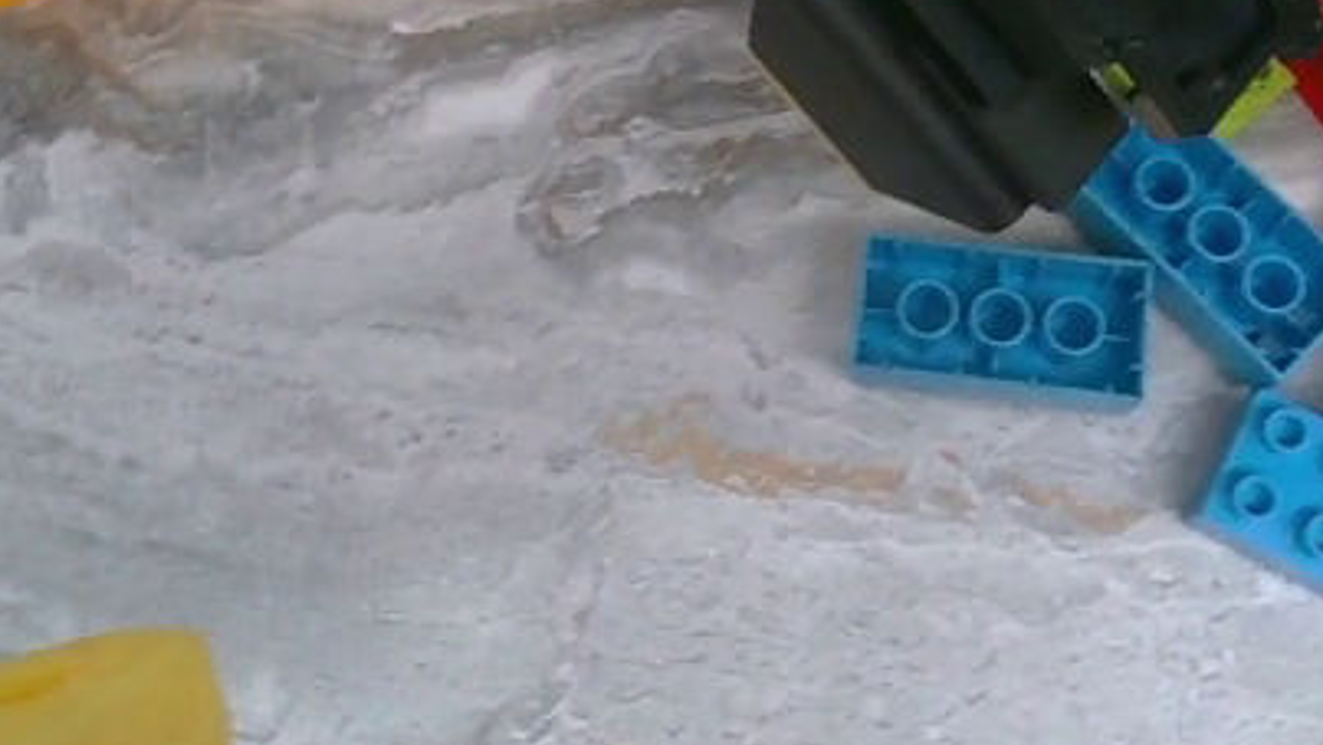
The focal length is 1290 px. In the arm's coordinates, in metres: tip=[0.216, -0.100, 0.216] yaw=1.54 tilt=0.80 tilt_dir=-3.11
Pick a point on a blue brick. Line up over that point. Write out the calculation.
Blue brick: pixel (1002, 319)
Going straight down, the gripper lands at: (850, 693)
Offset right in the picture ≈ 0.036 m
Offset up in the picture ≈ 0.078 m
Picture right, in the arm's axes = (cos(yaw), sin(yaw)) = (cos(1.54), sin(1.54)) = (0.031, 1.000)
Picture up, in the arm's axes = (-sin(yaw), cos(yaw)) = (-1.000, 0.031)
Move = offset right * picture right + offset up * picture up = 0.036 * (0.031, 1.000) + 0.078 * (-1.000, 0.031) = (-0.077, 0.038) m
Target = tip + move = (0.216, -0.100) + (-0.077, 0.038) = (0.139, -0.062) m
Distance to move = sqrt((-0.077)^2 + 0.038^2) = 0.086 m
Already lined up (within 0.02 m)? 0.086 >= 0.02, so no
